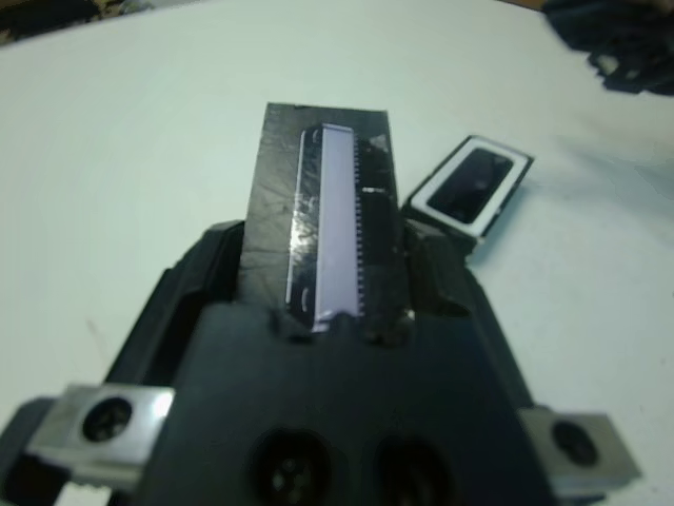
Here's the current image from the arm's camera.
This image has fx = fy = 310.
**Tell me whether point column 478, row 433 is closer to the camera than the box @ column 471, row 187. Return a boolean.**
true

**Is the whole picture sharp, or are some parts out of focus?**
Some parts are out of focus, especially the gripper in the foreground and the dark object at the top right.

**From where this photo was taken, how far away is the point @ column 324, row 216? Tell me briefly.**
The point @ column 324, row 216 sits about 3.9 inches away.

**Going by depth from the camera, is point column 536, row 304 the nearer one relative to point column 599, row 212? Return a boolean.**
true

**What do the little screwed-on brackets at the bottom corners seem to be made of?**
They look like they're made of silvery metal.

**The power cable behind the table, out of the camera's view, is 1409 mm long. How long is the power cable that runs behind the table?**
1409 mm

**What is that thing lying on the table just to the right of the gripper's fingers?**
It's a small dark block with a white-bordered black rectangle on its top.

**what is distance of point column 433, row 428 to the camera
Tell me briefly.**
The camera is 1.7 inches from point column 433, row 428.

